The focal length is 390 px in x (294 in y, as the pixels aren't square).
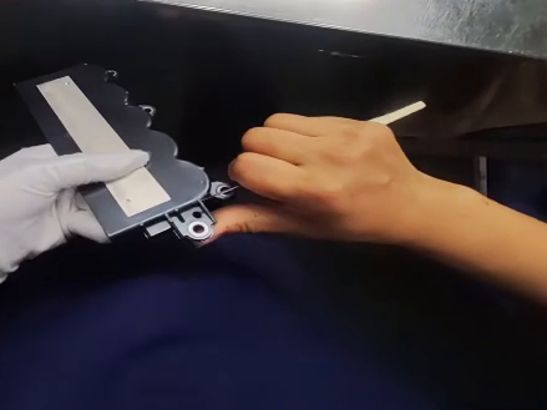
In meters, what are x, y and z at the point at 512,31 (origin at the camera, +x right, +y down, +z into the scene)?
(0.174, -0.175, 0.335)

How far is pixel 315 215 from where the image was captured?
0.215 meters

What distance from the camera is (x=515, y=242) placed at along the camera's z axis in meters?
0.261

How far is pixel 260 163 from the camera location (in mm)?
199

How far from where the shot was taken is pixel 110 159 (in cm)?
19.6

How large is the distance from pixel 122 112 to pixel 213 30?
23.42 inches

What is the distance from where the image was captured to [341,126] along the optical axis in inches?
8.27

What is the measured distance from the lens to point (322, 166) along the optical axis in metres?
0.200

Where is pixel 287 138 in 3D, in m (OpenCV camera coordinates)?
(0.007, -0.043, 0.205)

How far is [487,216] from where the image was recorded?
0.837 feet

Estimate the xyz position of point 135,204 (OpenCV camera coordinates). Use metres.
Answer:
(-0.070, 0.002, 0.202)

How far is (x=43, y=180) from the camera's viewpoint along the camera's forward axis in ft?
0.573

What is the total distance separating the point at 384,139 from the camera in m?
0.220
